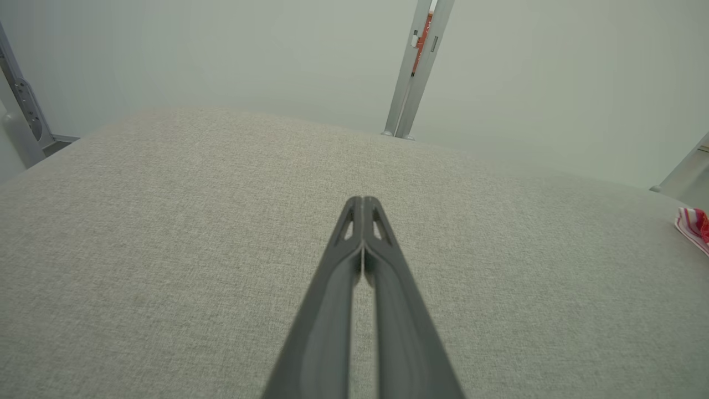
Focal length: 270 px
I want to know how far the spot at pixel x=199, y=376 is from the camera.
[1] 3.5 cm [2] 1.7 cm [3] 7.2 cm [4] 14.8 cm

[4] 14.8 cm

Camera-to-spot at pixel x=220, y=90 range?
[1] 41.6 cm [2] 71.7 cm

[2] 71.7 cm

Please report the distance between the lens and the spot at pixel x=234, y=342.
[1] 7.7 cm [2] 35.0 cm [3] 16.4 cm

[3] 16.4 cm

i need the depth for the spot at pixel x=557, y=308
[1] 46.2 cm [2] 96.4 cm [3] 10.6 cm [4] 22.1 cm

[4] 22.1 cm

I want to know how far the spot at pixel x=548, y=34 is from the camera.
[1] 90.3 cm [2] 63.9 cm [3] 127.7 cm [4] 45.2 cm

[2] 63.9 cm

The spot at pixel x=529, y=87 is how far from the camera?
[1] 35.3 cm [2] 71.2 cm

[2] 71.2 cm

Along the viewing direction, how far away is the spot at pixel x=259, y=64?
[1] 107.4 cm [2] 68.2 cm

[2] 68.2 cm

